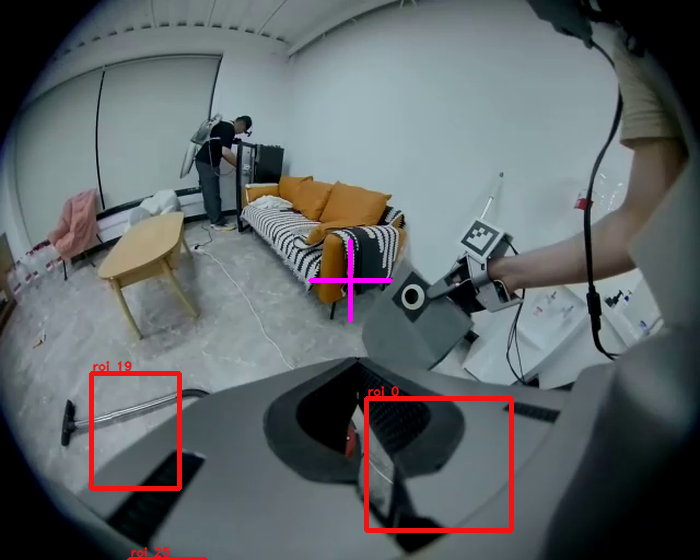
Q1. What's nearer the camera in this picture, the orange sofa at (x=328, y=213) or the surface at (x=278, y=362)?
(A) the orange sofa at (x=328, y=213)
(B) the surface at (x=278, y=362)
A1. (B)

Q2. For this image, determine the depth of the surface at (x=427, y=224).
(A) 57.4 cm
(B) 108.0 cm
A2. (B)

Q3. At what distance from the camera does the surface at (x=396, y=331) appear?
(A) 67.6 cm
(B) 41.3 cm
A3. (B)

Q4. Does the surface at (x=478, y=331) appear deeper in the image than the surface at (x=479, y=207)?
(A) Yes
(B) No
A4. (A)

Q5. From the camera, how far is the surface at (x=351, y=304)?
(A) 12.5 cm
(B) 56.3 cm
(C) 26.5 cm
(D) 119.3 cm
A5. (D)

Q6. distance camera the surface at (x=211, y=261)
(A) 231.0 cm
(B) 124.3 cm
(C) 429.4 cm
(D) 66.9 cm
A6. (B)

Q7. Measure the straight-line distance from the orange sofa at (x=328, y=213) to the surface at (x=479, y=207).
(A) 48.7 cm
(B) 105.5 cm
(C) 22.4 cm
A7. (B)

